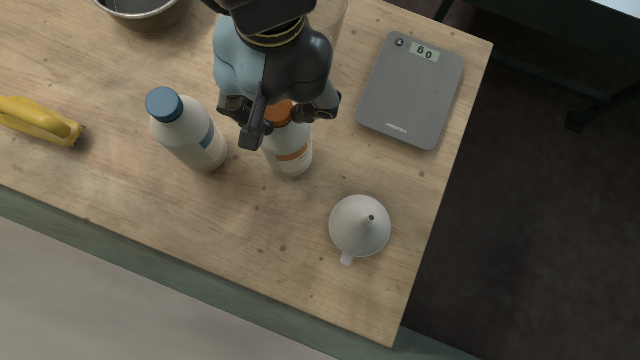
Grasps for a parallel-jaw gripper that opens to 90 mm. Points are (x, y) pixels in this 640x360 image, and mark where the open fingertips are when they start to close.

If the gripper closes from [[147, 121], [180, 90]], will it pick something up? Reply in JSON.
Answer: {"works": true}

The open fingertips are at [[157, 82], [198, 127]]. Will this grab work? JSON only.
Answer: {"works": true}

